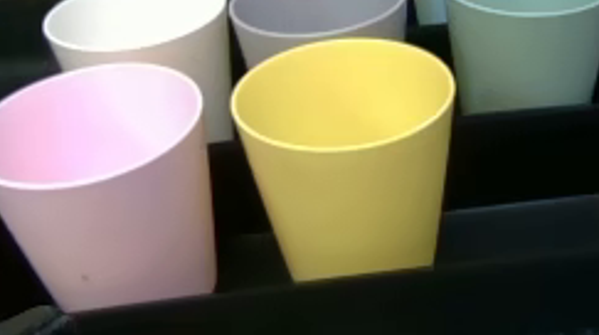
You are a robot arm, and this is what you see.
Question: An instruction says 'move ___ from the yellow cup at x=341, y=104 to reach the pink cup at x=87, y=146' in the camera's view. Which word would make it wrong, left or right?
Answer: right

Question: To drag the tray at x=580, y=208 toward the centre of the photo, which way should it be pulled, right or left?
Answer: left

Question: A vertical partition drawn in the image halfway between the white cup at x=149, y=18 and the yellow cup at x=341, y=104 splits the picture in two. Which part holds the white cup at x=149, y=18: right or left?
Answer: left

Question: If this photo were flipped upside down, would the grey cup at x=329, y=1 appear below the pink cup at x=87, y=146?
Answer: yes

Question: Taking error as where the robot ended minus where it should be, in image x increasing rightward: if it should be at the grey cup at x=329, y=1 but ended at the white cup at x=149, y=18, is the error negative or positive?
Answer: negative

